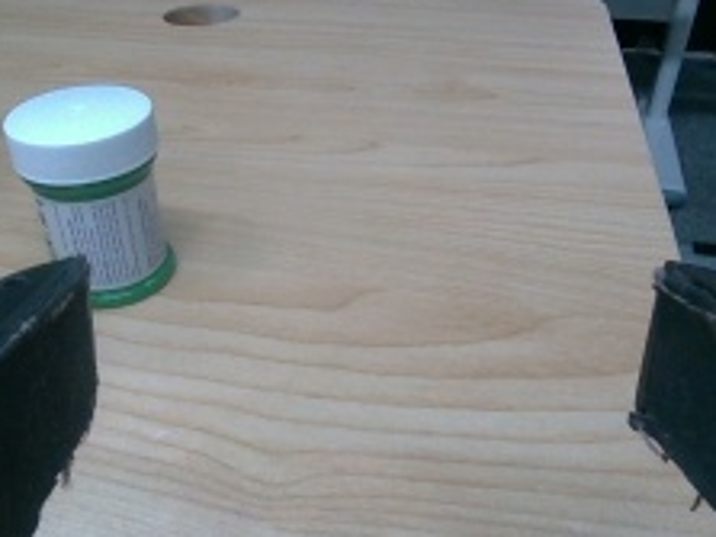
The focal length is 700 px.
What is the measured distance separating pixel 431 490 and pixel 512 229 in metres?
0.111

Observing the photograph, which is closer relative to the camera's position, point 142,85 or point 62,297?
point 62,297

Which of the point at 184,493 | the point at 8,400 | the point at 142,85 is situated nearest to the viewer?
the point at 8,400

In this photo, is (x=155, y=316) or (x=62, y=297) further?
(x=155, y=316)

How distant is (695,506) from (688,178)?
58.73 inches

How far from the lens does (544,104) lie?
1.078 feet

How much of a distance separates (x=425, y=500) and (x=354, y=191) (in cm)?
13.4

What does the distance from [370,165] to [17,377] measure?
21.8 cm

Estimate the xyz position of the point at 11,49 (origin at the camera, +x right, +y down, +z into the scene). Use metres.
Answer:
(-0.200, -0.126, 0.386)

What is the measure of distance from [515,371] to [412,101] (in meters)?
0.179

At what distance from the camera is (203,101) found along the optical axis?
0.328 metres

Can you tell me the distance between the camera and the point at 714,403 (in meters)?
0.084

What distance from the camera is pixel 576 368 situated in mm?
188

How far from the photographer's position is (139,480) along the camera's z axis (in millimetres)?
154

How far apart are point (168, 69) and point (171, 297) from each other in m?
0.197

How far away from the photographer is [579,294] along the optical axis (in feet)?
0.701

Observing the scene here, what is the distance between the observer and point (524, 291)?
0.701 ft

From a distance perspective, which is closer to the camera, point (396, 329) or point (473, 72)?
point (396, 329)

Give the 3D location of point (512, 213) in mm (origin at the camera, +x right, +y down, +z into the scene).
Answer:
(53, -19, 250)

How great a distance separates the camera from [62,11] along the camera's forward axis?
0.447 meters

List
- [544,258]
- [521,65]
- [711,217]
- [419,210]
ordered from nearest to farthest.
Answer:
[544,258], [419,210], [521,65], [711,217]

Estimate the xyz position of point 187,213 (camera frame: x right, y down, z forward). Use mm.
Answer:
(-61, -20, 246)

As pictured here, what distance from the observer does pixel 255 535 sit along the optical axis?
0.471 feet
